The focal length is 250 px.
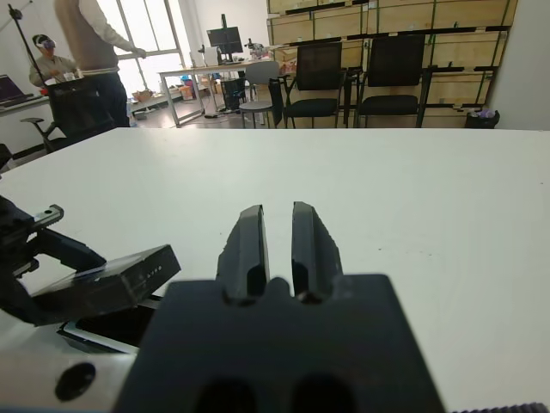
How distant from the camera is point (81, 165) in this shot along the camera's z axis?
0.584m

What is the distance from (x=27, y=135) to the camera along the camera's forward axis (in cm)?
311.9

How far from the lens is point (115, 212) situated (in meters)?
0.380

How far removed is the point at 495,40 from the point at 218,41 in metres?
3.410

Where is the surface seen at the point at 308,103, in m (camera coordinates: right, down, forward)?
(0.228, -1.106, 2.408)

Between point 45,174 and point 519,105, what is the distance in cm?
278.2

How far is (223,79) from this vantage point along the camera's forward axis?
13.620 feet

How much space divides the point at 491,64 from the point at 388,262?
2.766 m

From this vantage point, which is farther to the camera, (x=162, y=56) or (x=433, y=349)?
(x=162, y=56)

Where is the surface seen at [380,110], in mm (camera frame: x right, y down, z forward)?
(813, -931, 2152)

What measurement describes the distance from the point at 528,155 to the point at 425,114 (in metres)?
2.415

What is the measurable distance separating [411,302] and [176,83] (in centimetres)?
508.6

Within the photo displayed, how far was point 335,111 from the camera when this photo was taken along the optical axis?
7.517ft

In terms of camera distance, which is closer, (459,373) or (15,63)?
(459,373)

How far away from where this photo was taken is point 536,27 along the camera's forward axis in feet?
5.416

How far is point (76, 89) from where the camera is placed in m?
1.665

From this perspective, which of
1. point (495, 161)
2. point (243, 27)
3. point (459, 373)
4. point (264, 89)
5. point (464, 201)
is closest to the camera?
point (459, 373)

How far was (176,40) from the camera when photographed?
4.316 meters

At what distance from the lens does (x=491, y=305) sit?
0.196m

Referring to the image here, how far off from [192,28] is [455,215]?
536.5cm

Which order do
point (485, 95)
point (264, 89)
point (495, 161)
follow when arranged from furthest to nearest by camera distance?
point (264, 89), point (485, 95), point (495, 161)

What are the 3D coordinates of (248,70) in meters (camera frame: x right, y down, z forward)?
(-0.343, -1.469, 2.486)
